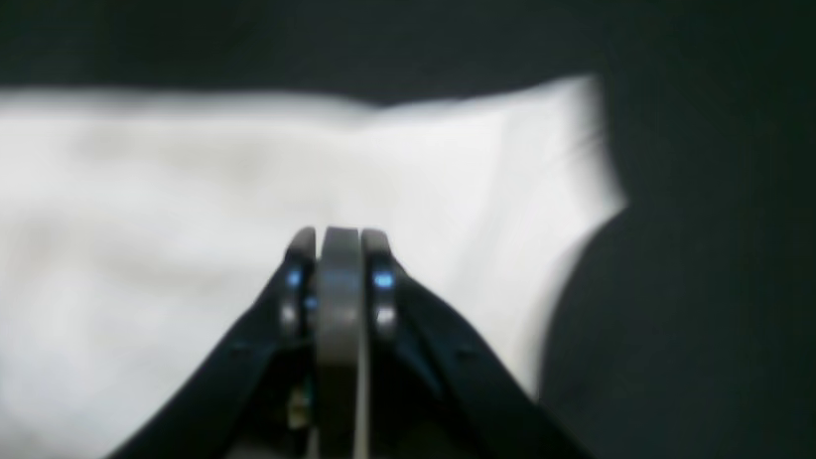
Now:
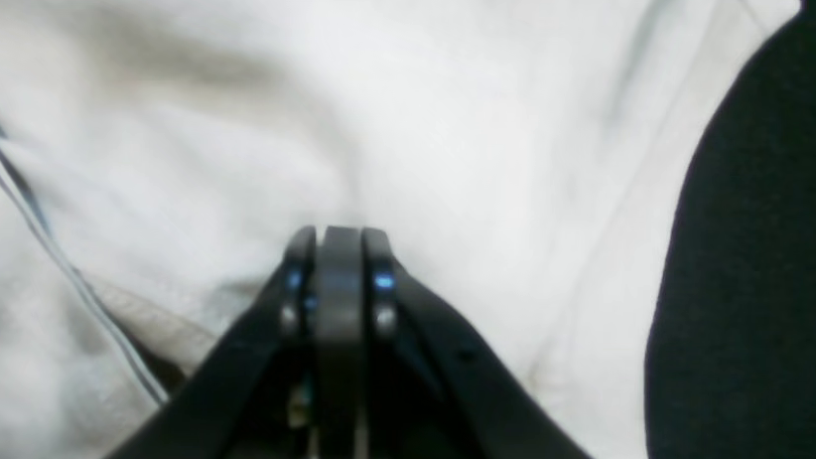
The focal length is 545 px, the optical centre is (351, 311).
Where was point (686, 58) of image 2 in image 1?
[527, 218]
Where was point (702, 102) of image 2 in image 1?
[542, 254]
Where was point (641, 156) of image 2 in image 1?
[493, 300]
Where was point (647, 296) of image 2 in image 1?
hidden
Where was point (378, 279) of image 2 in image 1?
on the gripper
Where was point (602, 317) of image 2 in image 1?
hidden
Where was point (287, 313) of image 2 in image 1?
on the gripper
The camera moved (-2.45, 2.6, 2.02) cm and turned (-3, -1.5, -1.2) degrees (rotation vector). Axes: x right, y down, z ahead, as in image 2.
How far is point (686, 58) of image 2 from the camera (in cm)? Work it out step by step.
Match in image 1: (527, 218)
Lens distortion: small
With the camera's turn undone = (527, 218) rotated by (3, 1.5, 1.2) degrees = (547, 191)
Disparity in x = 547 - 686 = -139 px
Pixels from centre = 547 - 351 = 196 px
Depth = (focal length × move right - pixels from centre × move ahead) / disparity = (545 × (-2.45) - 196 × 2.02) / (-139) = (-1335.25 - 395.92) / (-139) = -1731.17 / (-139) = 12.5 cm
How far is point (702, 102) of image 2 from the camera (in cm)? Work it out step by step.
Match in image 1: (542, 254)
Lens distortion: small
With the camera's turn undone = (542, 254) rotated by (3, 1.5, 1.2) degrees = (561, 229)
Disparity in x = 561 - 702 = -141 px
Pixels from centre = 561 - 351 = 210 px
Depth = (focal length × move right - pixels from centre × move ahead) / disparity = (545 × (-2.45) - 210 × 2.02) / (-141) = (-1335.25 - 424.2) / (-141) = -1759.45 / (-141) = 12.5 cm
